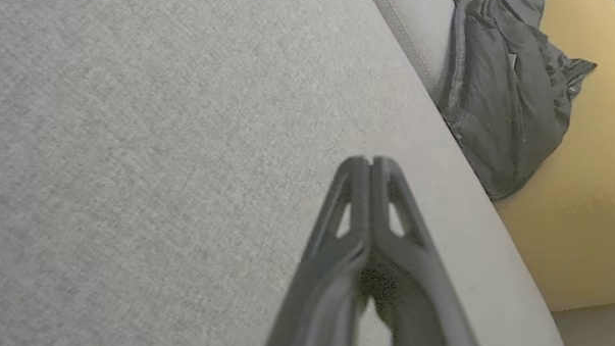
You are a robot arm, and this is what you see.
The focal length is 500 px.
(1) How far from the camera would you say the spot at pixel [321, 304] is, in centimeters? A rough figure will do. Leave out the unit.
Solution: 7
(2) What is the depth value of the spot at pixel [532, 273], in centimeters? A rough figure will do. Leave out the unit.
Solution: 89
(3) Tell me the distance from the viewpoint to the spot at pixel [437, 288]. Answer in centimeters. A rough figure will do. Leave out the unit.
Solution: 7
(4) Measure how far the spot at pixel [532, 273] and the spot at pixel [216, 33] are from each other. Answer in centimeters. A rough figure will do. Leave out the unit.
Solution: 83
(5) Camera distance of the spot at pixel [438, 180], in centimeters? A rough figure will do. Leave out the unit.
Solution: 42
